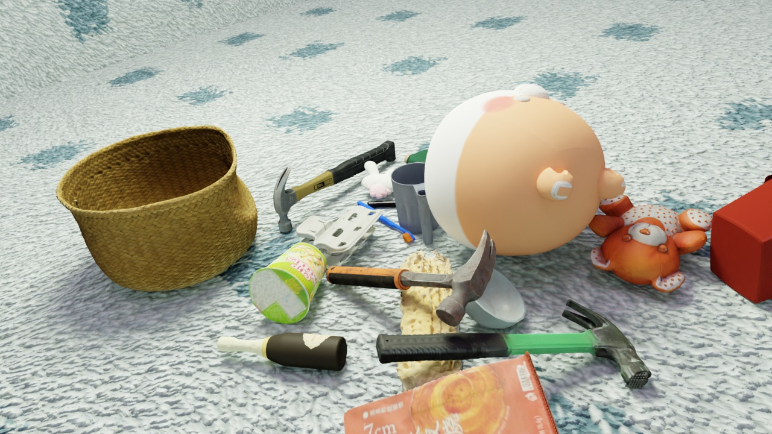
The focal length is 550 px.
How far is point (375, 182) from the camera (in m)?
1.106
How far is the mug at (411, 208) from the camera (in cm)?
97.6
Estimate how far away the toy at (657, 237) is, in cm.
82.3
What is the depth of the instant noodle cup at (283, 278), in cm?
85.9
